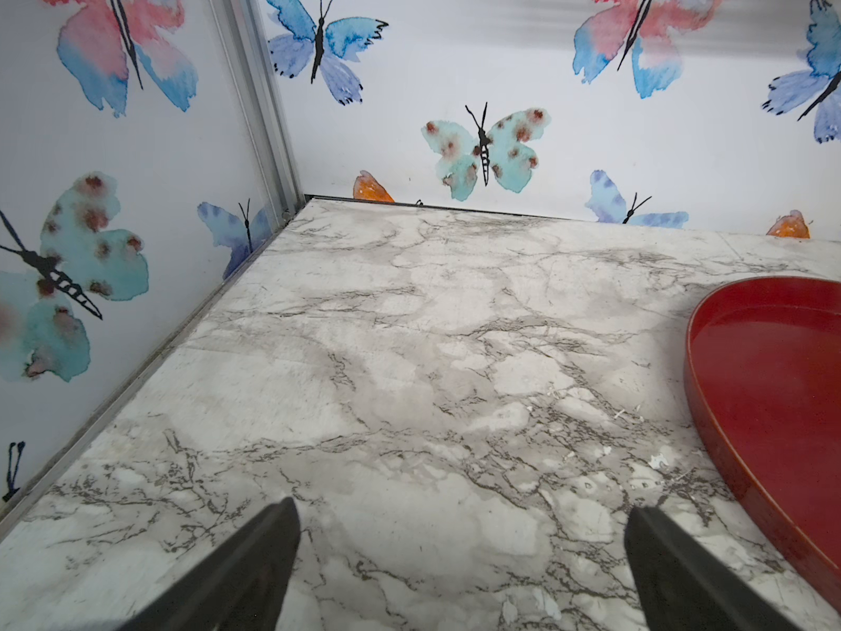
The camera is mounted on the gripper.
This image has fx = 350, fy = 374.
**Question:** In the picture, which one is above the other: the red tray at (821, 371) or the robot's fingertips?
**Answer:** the red tray at (821, 371)

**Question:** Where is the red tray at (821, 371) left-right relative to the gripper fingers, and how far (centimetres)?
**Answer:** 27.6 cm to the right

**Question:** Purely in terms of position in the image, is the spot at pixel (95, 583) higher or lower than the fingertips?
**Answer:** lower

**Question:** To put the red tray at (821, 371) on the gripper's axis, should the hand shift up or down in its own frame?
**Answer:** down

